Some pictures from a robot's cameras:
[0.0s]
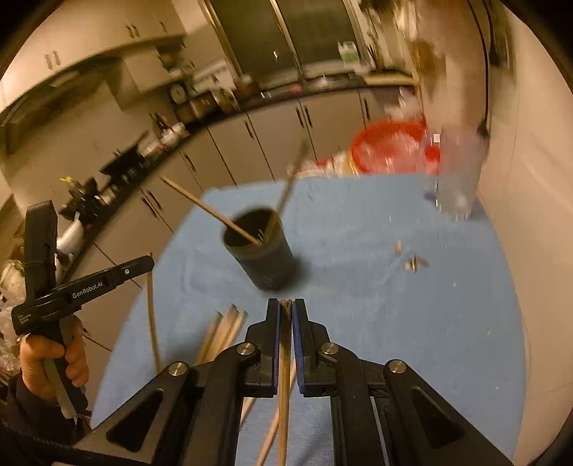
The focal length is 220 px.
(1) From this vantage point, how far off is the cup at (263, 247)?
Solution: roughly 0.264 meters
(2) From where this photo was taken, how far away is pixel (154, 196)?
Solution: roughly 1.066 meters
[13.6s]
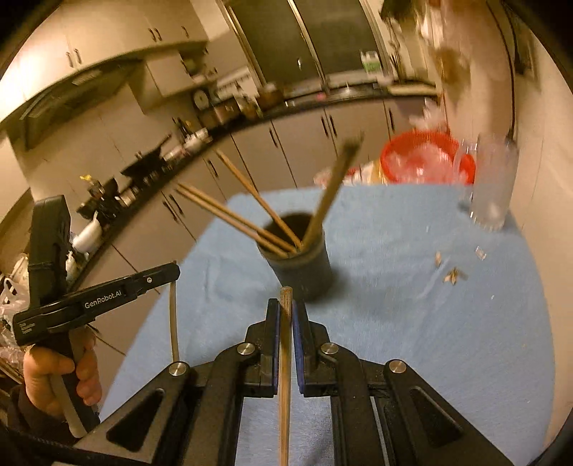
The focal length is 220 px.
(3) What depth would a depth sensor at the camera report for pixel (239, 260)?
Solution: roughly 0.416 meters
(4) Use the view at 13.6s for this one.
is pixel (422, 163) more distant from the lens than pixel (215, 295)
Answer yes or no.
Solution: yes
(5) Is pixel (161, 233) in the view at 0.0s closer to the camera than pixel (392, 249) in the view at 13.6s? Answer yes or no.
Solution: no
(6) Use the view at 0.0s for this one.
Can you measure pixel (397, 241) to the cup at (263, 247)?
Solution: roughly 0.213 meters
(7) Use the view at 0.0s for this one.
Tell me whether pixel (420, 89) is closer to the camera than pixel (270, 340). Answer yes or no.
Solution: no
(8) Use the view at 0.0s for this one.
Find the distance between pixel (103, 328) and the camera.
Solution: roughly 0.746 meters
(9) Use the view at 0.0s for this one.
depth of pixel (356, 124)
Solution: roughly 1.154 meters
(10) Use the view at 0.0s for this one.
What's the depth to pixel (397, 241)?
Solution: roughly 0.317 meters
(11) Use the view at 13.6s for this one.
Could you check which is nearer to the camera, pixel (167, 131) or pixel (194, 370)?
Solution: pixel (194, 370)
